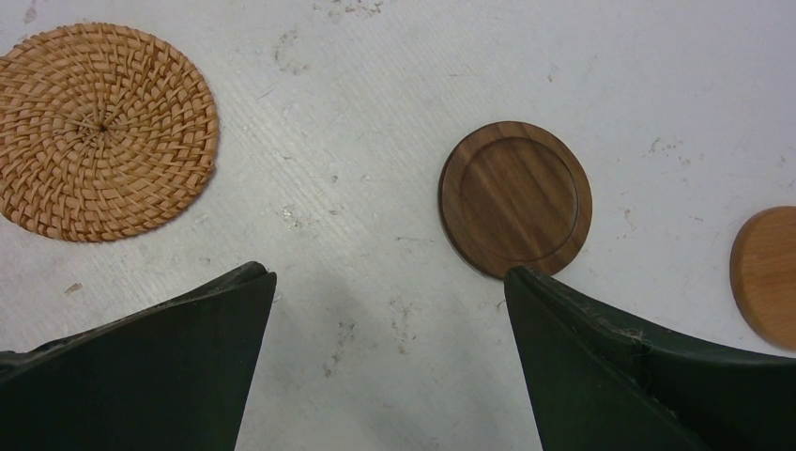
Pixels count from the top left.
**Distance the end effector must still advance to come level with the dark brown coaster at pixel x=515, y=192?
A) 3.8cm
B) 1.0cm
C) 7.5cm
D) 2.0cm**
C

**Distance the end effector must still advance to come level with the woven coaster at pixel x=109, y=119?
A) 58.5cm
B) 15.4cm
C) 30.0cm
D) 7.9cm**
D

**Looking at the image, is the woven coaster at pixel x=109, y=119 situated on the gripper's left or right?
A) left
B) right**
A

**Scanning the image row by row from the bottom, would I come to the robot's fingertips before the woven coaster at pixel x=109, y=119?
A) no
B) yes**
B

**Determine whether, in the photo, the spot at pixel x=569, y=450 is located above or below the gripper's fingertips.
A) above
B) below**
B

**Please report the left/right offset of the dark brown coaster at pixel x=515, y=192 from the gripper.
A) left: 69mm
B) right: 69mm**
B

